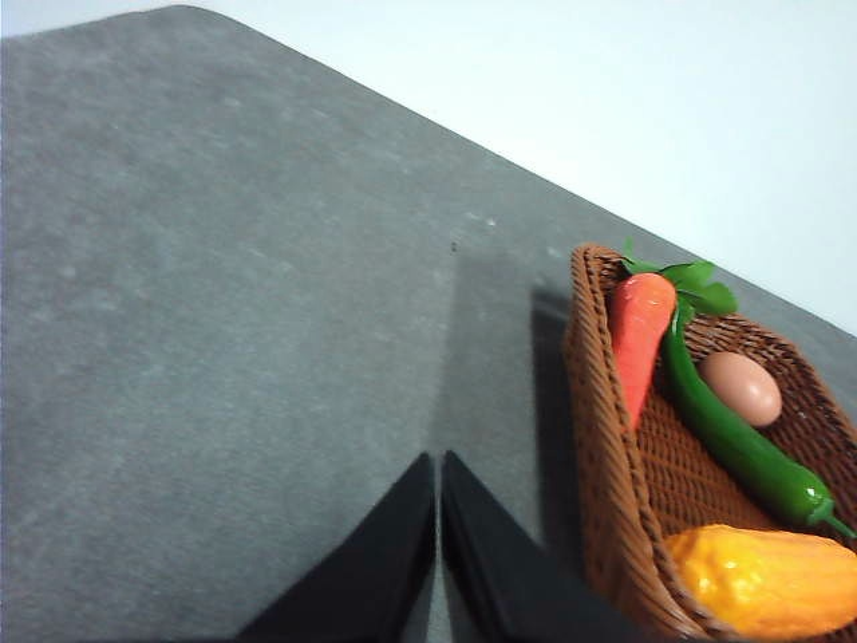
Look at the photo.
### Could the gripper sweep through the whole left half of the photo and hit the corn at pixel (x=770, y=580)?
no

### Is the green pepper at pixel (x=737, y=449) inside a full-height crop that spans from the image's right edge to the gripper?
yes

